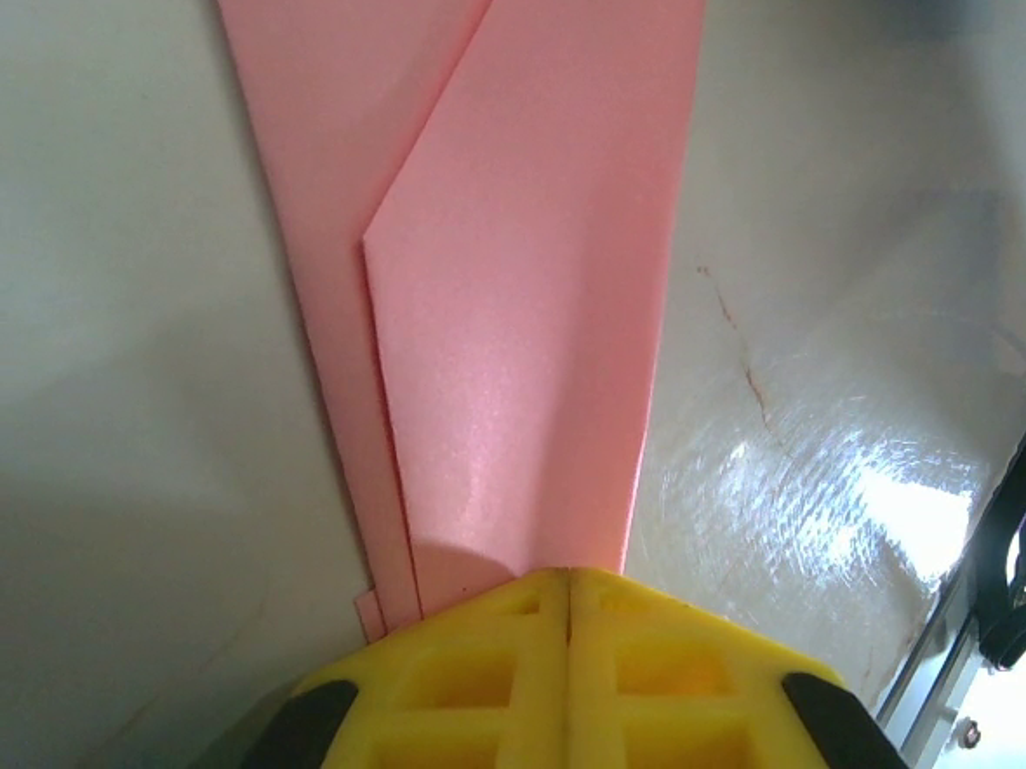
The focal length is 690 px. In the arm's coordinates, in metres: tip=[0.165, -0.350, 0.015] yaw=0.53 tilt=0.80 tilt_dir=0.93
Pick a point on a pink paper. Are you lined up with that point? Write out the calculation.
Pink paper: at (519, 68)
Where the gripper would land if it went straight down: (557, 598)
Offset right in the picture ≈ -0.007 m
Offset up in the picture ≈ 0.068 m
Picture right, in the arm's axes = (cos(yaw), sin(yaw)) = (cos(0.53), sin(0.53)) = (0.863, 0.506)
Picture up, in the arm's axes = (-sin(yaw), cos(yaw)) = (-0.506, 0.863)
Move = offset right * picture right + offset up * picture up = -0.007 * (0.863, 0.506) + 0.068 * (-0.506, 0.863) = (-0.040, 0.055) m
Target = tip + move = (0.165, -0.350) + (-0.040, 0.055) = (0.125, -0.295) m
Length of the move = sqrt((-0.040)^2 + 0.055^2) = 0.068 m
Lined up (within 0.02 m)? 0.068 >= 0.02, so no
